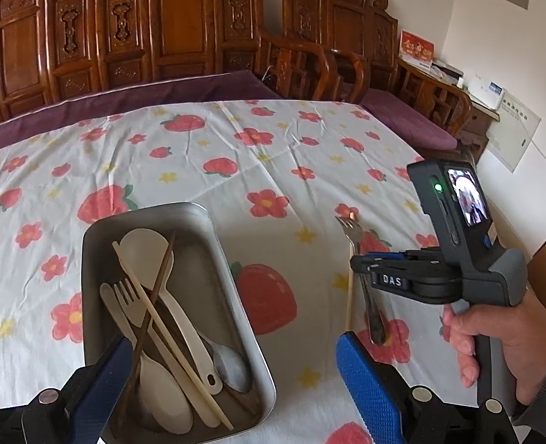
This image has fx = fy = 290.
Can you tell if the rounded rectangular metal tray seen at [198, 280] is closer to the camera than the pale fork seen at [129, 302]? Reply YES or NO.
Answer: NO
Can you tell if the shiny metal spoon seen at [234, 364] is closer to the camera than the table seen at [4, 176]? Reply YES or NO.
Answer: YES
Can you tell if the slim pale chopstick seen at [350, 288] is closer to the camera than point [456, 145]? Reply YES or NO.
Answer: YES
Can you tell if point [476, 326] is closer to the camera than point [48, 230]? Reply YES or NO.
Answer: YES
